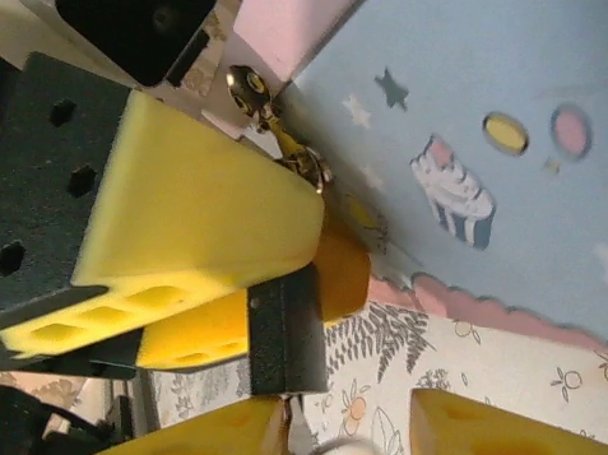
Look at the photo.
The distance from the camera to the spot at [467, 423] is 7.3 centimeters.
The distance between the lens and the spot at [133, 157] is 8.5 centimeters.
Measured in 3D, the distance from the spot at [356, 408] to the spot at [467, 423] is 16.8 centimeters.
